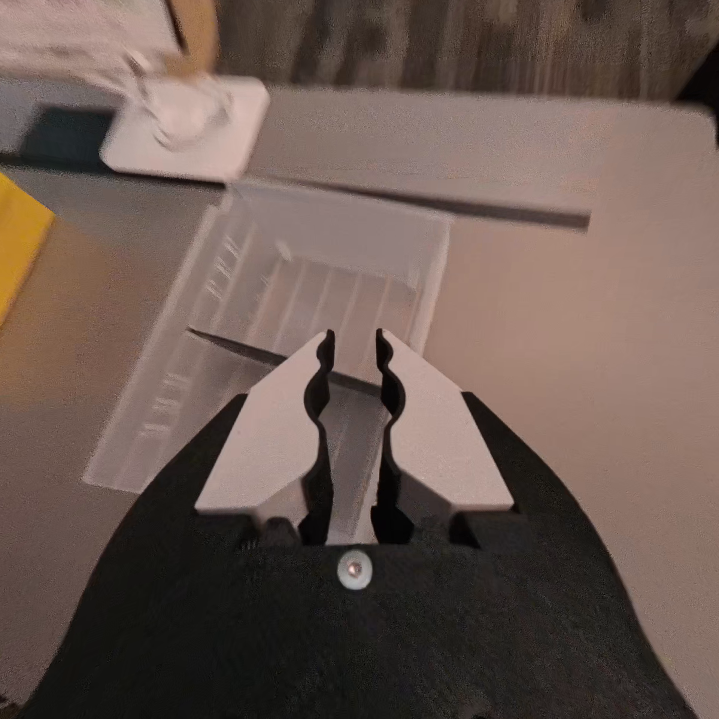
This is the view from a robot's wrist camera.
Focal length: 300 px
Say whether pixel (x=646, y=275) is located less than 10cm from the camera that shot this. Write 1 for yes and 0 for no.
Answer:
0
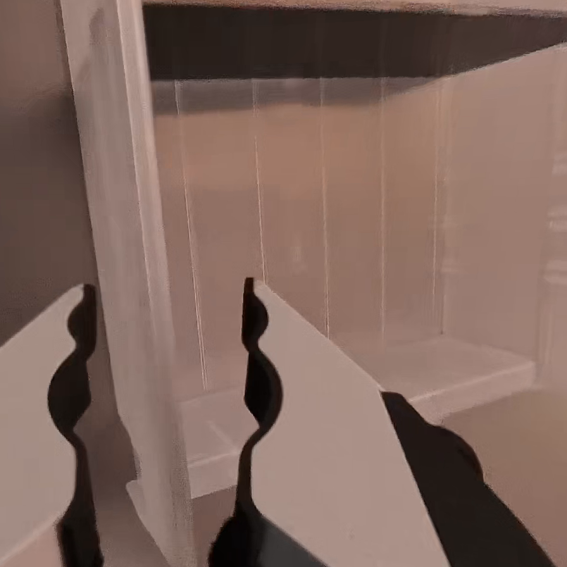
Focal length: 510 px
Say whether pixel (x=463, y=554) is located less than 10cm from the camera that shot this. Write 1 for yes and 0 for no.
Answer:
1
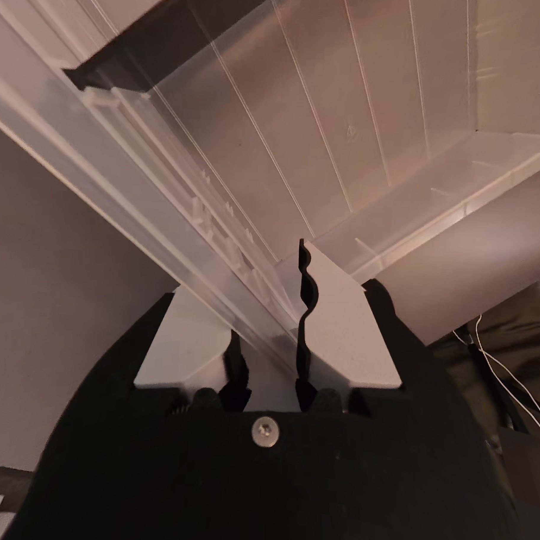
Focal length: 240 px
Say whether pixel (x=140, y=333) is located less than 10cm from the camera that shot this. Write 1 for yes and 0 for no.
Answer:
1
